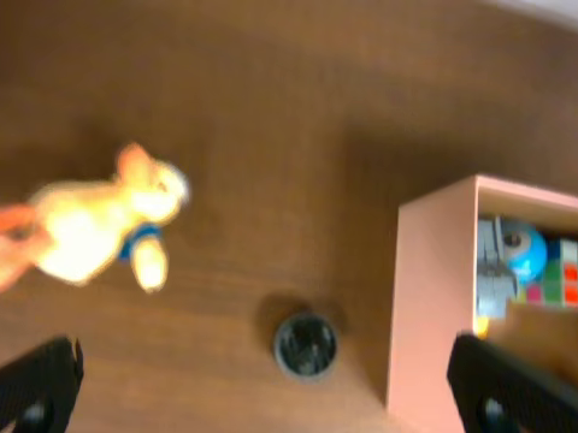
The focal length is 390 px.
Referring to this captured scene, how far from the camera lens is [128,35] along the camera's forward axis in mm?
349

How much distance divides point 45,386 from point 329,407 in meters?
0.29

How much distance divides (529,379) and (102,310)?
29.4 centimetres

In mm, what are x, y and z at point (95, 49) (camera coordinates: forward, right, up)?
(338, -172, 149)

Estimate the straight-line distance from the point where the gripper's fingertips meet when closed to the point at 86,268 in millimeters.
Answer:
207

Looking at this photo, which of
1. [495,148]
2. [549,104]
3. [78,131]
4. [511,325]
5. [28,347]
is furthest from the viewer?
[549,104]

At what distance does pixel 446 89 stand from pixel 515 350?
10.81 inches

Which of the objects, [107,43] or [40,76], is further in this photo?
[107,43]

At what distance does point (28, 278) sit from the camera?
284 millimetres

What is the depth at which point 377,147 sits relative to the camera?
1.288ft

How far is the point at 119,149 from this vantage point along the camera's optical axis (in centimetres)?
32.4

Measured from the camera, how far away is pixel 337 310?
1.131ft

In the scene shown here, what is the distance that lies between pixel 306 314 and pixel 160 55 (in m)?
0.27

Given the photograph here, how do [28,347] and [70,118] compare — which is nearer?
[28,347]

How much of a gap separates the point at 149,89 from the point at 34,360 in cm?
31.2

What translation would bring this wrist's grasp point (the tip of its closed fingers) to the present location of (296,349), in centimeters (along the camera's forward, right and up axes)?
(21.5, 1.2, -7.1)

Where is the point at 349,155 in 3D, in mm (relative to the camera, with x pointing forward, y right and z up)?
(382, 58, 59)

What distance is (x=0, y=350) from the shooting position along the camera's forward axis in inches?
10.62

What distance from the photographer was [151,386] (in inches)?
11.49

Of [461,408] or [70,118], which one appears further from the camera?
[70,118]

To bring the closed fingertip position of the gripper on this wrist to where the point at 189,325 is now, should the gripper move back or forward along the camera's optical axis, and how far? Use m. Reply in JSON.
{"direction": "forward", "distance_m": 0.214}

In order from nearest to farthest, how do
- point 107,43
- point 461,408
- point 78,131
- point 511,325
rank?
point 461,408 < point 78,131 < point 107,43 < point 511,325

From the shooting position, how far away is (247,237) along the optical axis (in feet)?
1.11

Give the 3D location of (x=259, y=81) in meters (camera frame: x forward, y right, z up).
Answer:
(0.374, -0.029, 0.130)

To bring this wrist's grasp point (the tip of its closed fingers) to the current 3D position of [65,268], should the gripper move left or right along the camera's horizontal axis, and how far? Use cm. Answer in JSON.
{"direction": "left", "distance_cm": 14.0}

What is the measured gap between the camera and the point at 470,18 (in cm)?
46.5

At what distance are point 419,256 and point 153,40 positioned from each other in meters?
0.31
